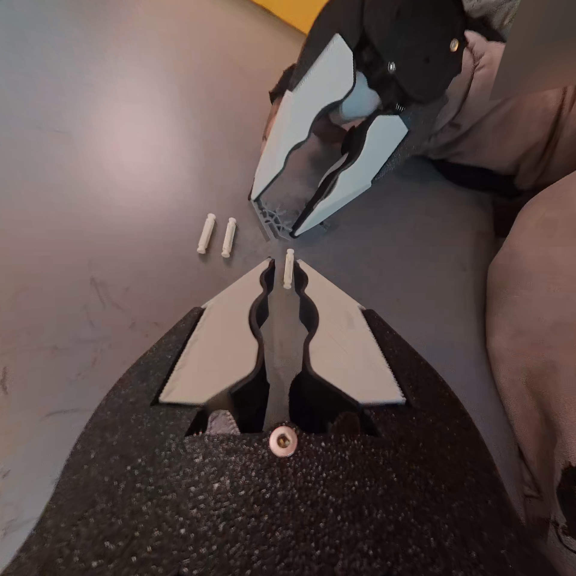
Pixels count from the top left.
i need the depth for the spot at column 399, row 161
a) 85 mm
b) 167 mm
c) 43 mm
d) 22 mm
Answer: b)
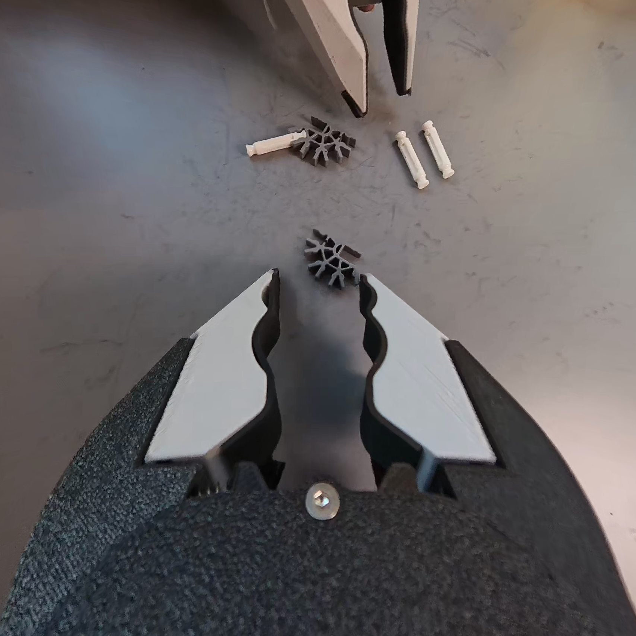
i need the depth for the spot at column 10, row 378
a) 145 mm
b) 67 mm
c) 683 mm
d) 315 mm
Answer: a)
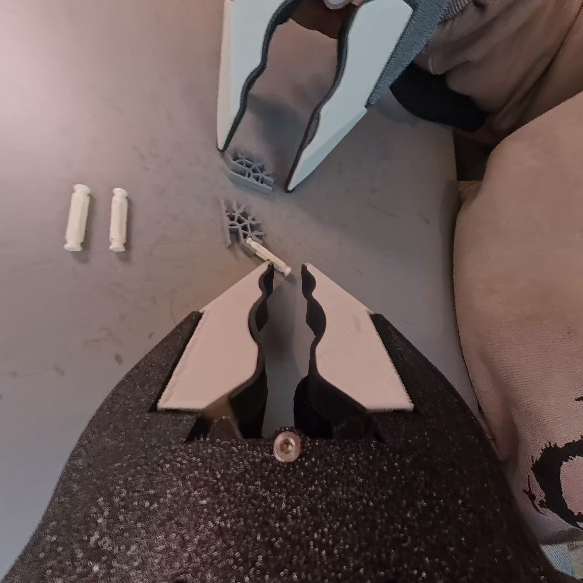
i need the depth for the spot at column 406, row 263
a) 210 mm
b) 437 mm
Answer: a)
